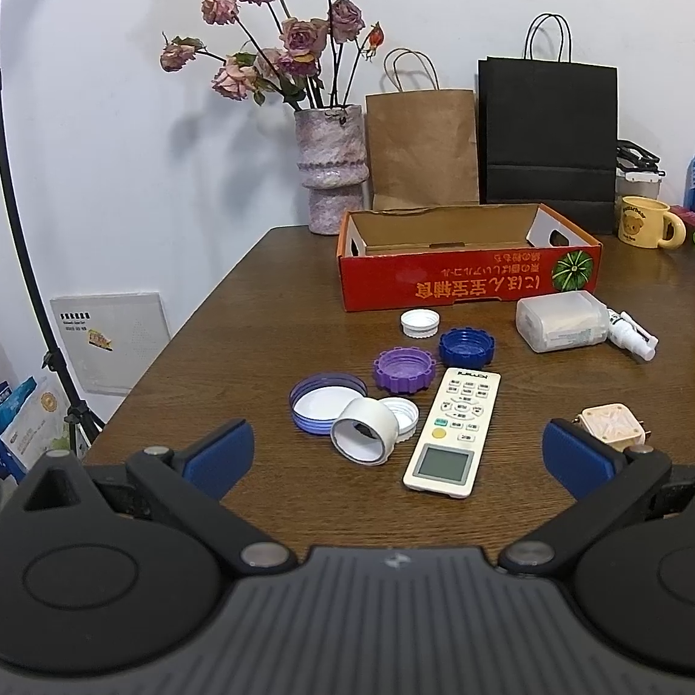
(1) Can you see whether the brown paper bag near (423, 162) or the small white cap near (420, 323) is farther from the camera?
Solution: brown paper bag
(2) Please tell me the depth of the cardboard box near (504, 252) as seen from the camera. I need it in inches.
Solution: 20.2
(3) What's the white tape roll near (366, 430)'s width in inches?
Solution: 1.7
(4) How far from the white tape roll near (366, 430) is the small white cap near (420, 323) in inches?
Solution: 6.9
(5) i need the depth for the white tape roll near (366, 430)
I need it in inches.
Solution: 12.5
